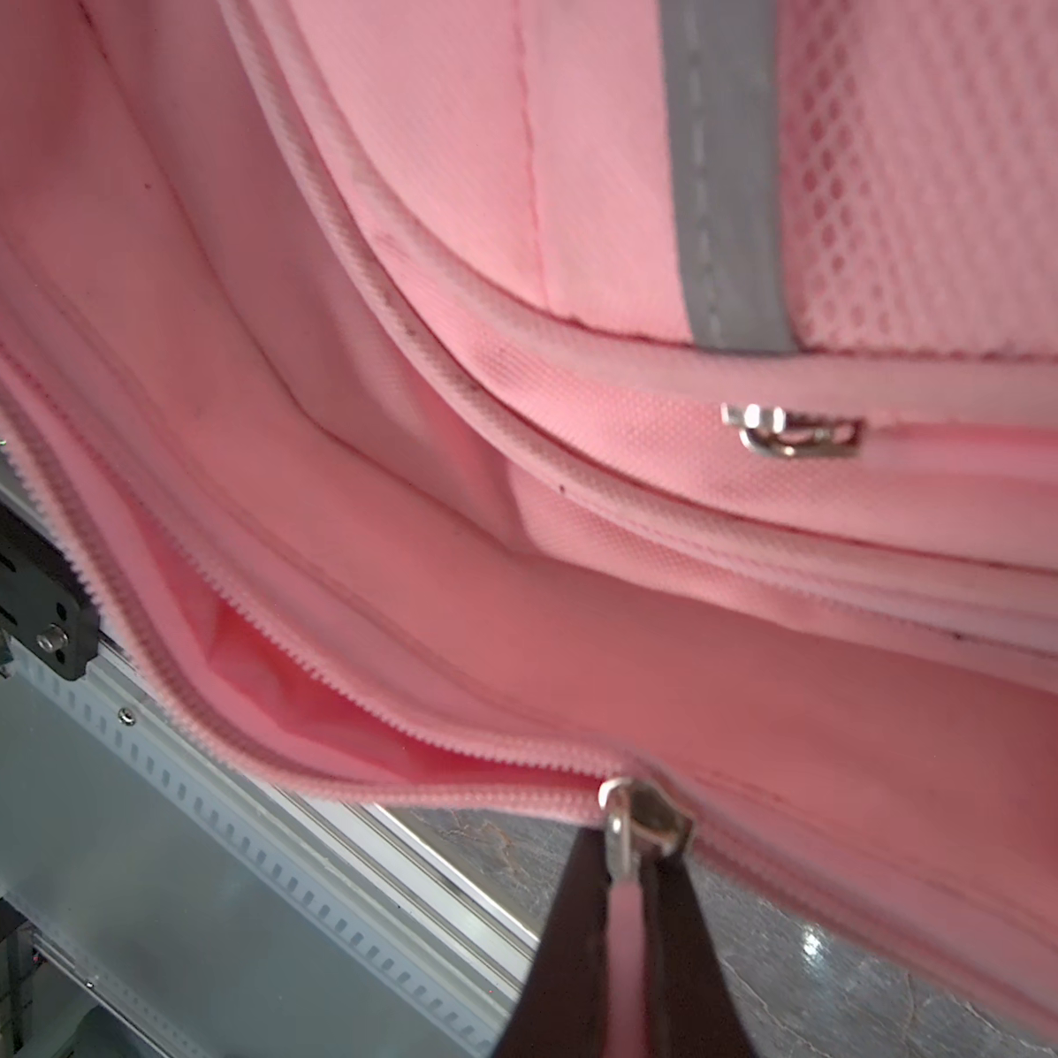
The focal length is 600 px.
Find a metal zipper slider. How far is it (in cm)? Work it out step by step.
Location: (645, 827)
Edge pixels: (604, 832), (692, 820)
Apparent size = √((692 − 604)² + (832 − 820)²) = 89 px
Actual size ≈ 1.2 cm
Depth = focal length × actual size ÷ apparent size = 600 × 1.2 ÷ 89 = 8.1 cm
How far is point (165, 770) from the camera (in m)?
0.319
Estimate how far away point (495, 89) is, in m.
0.060
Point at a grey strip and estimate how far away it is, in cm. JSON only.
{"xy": [734, 149], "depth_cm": 5.1}
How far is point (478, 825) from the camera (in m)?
0.250
